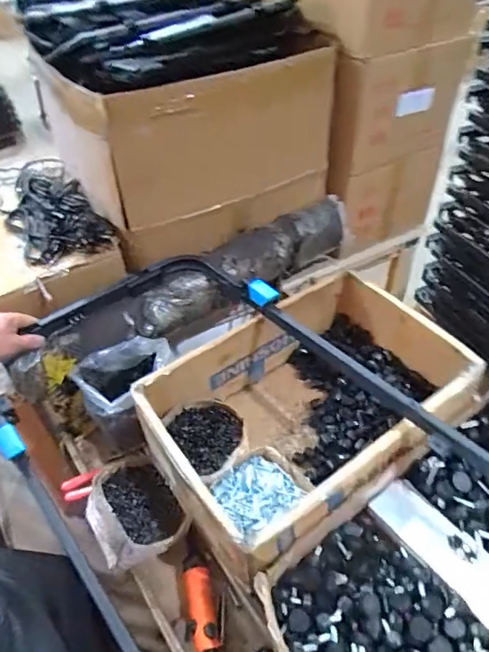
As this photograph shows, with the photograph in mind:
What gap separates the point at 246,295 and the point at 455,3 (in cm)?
77.3

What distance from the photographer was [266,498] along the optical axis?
77.4cm

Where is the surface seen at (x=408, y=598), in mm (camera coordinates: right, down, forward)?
(224, 374, 647)

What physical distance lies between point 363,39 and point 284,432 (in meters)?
0.89

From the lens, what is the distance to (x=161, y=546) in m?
0.76

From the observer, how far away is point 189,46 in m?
0.92

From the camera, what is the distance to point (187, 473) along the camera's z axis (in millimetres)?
698

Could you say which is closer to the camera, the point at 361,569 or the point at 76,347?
the point at 361,569

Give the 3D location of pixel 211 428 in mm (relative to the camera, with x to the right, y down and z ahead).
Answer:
(-61, 189, 866)

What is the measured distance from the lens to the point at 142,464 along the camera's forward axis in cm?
91.3

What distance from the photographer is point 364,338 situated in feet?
3.32

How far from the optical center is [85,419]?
100.9cm

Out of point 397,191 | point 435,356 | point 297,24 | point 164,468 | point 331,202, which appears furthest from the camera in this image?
point 397,191

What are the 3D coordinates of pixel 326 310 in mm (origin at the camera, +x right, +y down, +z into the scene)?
(181, -35, 1042)

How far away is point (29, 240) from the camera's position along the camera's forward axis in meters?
1.00

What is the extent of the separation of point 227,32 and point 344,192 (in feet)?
1.57

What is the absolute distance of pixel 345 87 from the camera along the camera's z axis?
106.0cm

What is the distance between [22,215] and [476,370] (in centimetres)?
99.4

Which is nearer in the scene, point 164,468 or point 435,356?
point 164,468

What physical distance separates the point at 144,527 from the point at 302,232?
704 millimetres

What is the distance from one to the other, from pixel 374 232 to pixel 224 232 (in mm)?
492

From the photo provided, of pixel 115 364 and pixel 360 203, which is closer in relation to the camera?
pixel 115 364

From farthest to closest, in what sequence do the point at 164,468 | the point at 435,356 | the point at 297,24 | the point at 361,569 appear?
1. the point at 297,24
2. the point at 435,356
3. the point at 164,468
4. the point at 361,569
